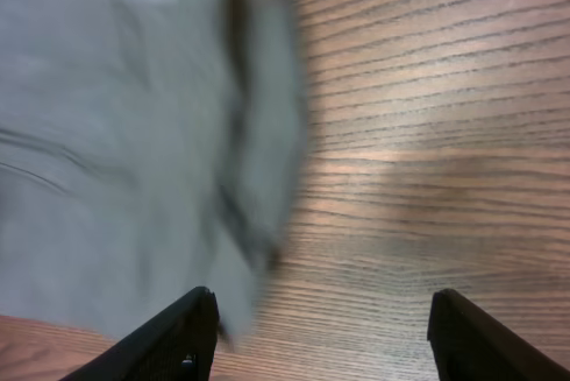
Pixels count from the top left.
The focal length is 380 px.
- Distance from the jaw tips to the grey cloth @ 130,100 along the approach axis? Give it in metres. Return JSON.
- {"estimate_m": 0.203}
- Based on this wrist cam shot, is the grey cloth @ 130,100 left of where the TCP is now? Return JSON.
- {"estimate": true}
